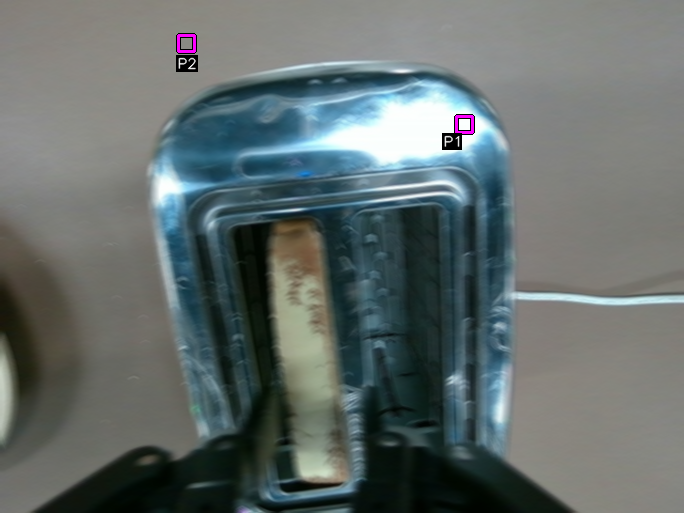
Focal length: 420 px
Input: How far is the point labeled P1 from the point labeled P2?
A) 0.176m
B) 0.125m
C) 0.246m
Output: C) 0.246m
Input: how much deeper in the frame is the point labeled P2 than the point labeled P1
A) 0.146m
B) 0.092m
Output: A) 0.146m
